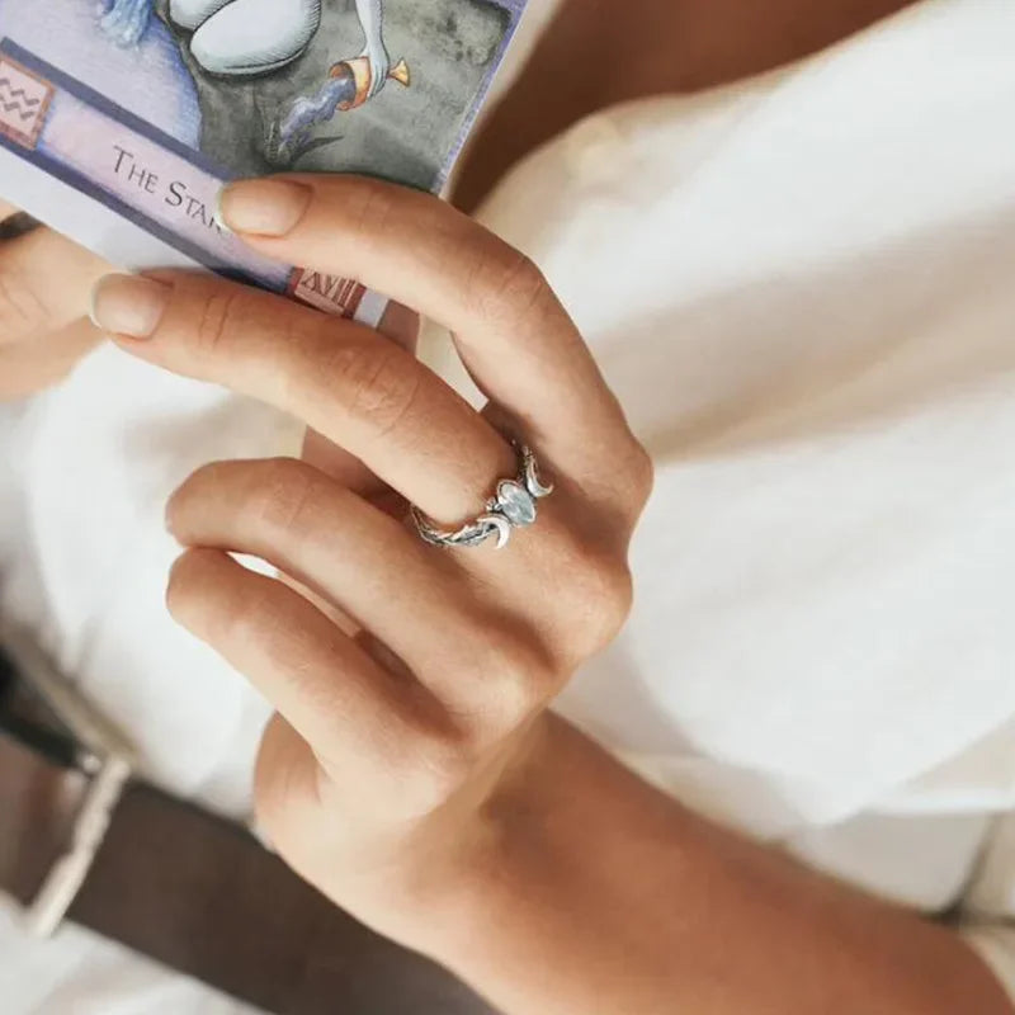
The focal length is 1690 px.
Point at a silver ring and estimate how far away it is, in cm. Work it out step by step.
Location: (496, 510)
Edge pixels: (434, 546), (552, 484)
Apparent size = √((552 - 434)² + (546 - 484)²) = 133 px
True size ≈ 1.9 cm
Depth = focal length · true size / apparent size = 1690 · 1.9 / 133 = 24.1 cm
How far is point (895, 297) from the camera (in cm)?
30.3
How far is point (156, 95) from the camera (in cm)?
23.5
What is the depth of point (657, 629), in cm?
32.9
